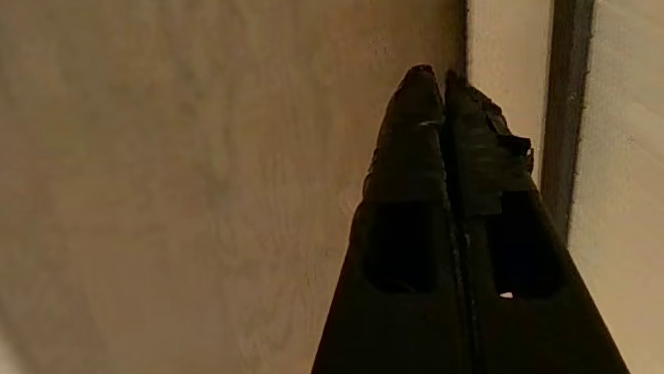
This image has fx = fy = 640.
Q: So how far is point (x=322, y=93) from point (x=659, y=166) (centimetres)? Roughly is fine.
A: 36 cm
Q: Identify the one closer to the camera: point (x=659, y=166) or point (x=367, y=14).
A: point (x=659, y=166)
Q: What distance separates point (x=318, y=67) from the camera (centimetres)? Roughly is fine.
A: 59 cm
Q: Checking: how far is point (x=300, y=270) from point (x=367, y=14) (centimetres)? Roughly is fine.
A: 29 cm
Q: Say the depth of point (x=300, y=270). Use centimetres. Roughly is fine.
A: 71 cm
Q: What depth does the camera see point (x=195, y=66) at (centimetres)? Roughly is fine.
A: 55 cm
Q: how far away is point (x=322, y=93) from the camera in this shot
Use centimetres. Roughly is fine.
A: 60 cm
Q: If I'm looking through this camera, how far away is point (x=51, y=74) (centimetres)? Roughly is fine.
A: 53 cm
